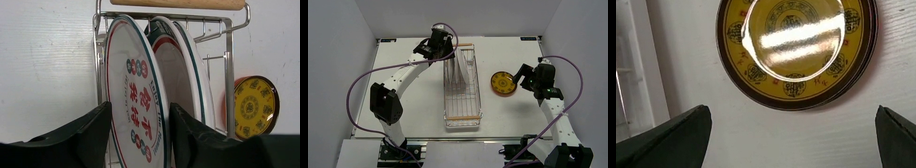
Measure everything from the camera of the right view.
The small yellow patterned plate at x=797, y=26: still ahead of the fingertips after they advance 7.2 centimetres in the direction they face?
Yes.
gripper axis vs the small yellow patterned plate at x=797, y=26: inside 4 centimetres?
No.
